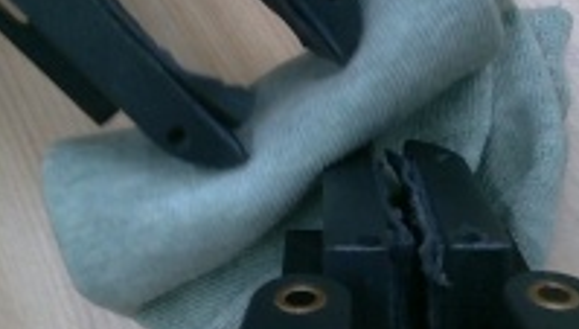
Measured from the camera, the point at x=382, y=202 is 0.076 metres away.
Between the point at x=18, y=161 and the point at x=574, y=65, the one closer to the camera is the point at x=574, y=65.
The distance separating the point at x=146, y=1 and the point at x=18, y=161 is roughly 0.050 metres.
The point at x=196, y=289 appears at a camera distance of 0.102 metres.
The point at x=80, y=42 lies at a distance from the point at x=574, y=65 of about 0.096 metres.
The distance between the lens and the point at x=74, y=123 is 0.154 metres.
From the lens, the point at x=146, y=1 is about 0.163 metres away.
